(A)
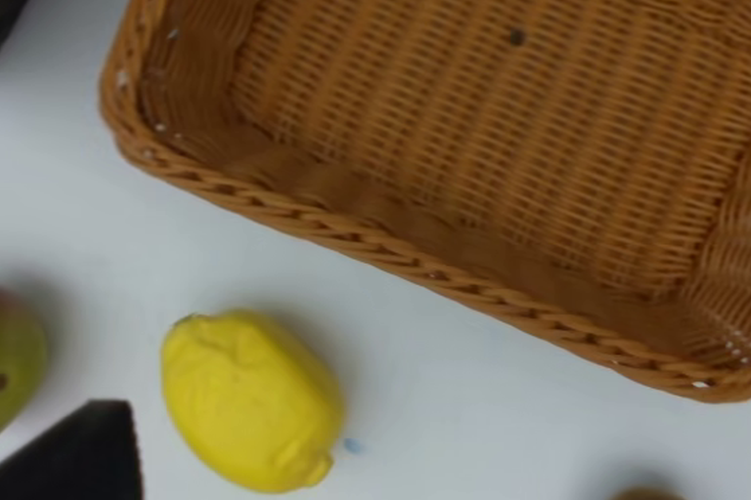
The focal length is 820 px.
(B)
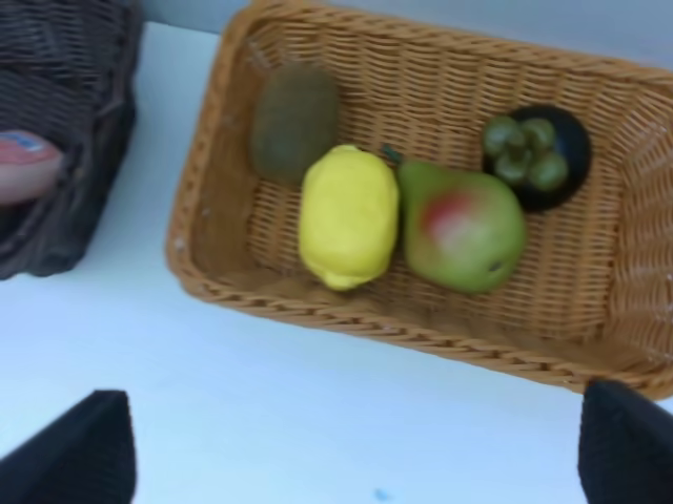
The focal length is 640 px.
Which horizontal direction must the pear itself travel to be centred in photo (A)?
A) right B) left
A
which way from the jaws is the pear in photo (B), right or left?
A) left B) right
B
